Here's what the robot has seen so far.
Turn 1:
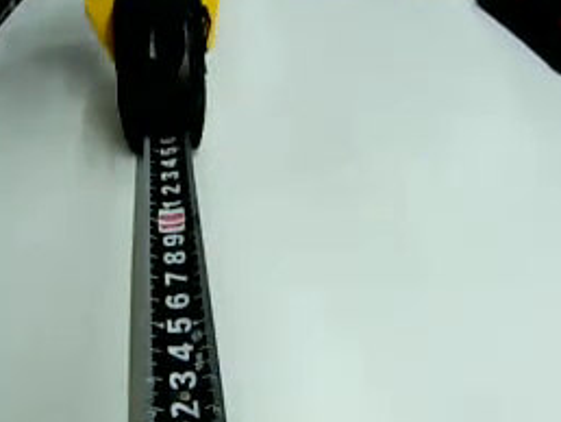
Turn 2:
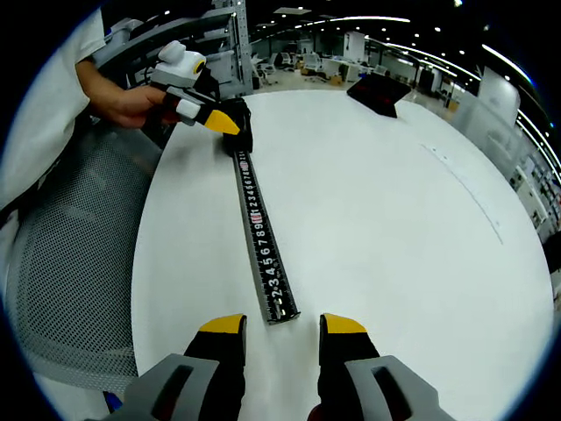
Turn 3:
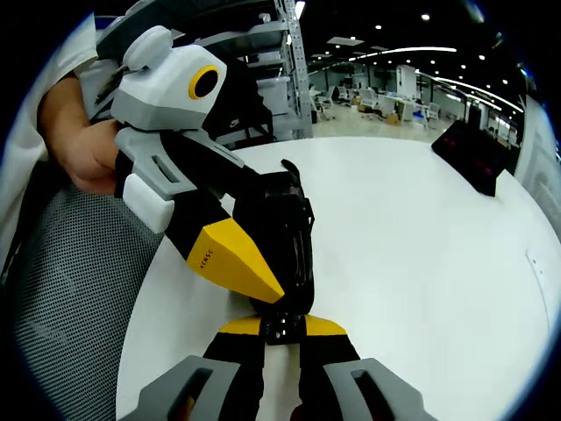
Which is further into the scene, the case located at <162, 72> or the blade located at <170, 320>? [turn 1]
case
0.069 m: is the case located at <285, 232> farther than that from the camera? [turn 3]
Yep
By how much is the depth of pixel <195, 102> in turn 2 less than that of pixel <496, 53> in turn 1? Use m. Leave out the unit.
0.229
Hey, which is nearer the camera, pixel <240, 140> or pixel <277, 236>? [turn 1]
pixel <277, 236>
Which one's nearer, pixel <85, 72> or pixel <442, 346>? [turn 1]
pixel <442, 346>
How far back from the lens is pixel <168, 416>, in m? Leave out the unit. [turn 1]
0.117
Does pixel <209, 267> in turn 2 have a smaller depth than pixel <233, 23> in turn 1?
Yep
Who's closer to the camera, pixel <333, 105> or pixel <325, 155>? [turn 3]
pixel <325, 155>
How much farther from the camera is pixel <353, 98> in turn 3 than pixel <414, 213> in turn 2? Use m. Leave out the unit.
3.791
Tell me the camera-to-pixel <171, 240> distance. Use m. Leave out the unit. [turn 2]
0.188
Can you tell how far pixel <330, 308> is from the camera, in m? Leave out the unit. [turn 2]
0.141
